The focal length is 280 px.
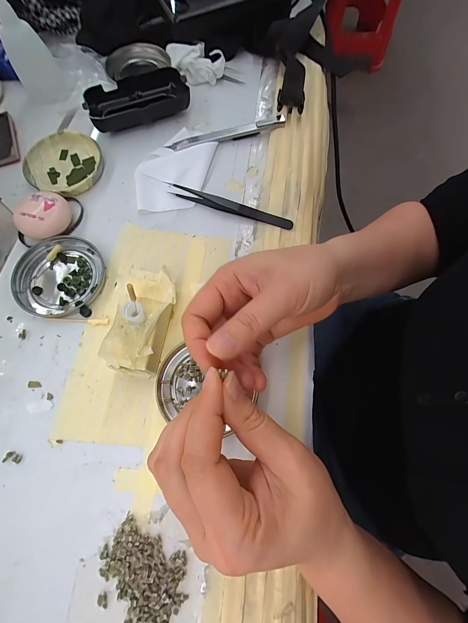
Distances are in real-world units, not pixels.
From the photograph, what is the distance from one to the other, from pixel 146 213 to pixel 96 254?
0.06m

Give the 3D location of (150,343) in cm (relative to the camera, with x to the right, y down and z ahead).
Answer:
(-6.3, 2.4, 20.7)

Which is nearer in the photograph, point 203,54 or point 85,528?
point 85,528

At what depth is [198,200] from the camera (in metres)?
0.28

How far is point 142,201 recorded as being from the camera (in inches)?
11.14

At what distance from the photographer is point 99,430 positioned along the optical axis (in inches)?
8.45

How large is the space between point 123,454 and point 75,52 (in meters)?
0.46

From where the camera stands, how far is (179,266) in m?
0.26

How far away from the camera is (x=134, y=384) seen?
8.94 inches

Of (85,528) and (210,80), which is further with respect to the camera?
(210,80)

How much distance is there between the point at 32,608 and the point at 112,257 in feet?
0.87

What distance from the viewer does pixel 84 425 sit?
21.5cm

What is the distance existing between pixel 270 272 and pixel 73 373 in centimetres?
18.3

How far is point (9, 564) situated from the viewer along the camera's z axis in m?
0.19

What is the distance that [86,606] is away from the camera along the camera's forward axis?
18.0 cm

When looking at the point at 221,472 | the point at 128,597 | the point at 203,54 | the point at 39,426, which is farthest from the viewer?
the point at 203,54

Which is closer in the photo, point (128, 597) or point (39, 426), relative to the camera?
point (128, 597)

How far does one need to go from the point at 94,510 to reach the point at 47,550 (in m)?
0.04

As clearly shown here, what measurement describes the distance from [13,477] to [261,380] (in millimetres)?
201

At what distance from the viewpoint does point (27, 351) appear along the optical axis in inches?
9.23

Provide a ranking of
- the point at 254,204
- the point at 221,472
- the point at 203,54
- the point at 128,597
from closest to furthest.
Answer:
the point at 221,472
the point at 128,597
the point at 254,204
the point at 203,54

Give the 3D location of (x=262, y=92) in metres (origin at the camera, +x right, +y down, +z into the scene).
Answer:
(0.034, -0.266, 0.343)

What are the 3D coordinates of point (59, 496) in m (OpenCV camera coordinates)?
(-0.130, 0.138, 0.201)
